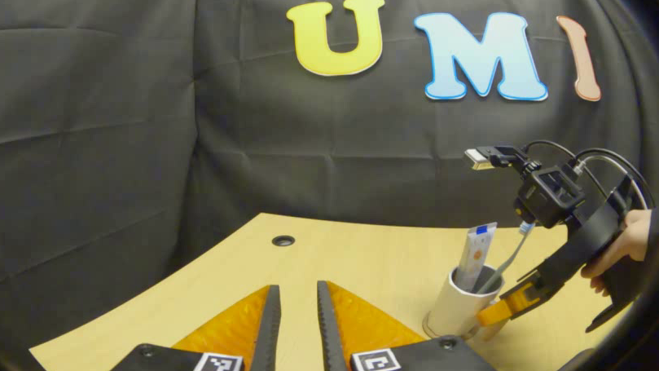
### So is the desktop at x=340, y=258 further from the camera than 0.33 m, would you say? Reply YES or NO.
YES.

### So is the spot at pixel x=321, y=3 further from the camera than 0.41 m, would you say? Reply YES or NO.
YES.

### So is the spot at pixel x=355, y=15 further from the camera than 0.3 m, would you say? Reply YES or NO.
YES.

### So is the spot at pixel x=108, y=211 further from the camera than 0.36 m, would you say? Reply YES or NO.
YES.

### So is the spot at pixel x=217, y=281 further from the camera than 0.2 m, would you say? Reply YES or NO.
YES.

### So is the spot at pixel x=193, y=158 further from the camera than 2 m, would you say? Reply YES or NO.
NO.

